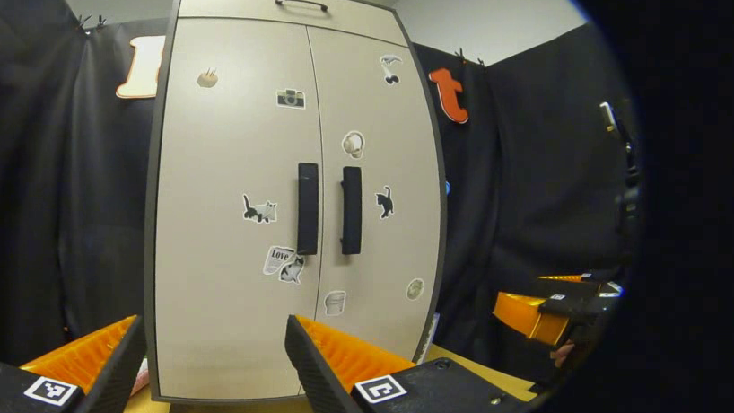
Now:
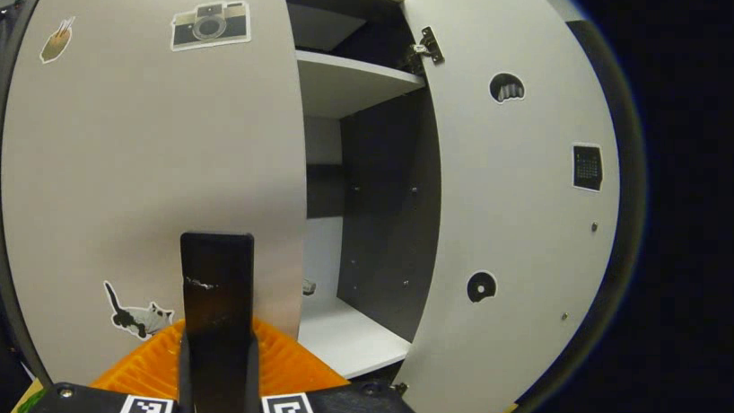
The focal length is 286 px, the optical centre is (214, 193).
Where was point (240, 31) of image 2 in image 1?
[303, 103]
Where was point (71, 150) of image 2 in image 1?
[240, 142]
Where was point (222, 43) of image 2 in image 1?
[296, 107]
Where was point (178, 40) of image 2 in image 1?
[280, 105]
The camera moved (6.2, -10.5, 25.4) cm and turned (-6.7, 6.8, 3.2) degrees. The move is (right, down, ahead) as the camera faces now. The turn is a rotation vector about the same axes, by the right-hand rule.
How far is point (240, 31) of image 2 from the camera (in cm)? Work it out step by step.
In image 1: (303, 103)
Lens distortion: too large to triangulate
Depth ≈ 13.5 cm
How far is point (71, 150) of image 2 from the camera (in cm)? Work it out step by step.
In image 1: (240, 142)
Lens distortion: too large to triangulate
Depth ≈ 14.0 cm
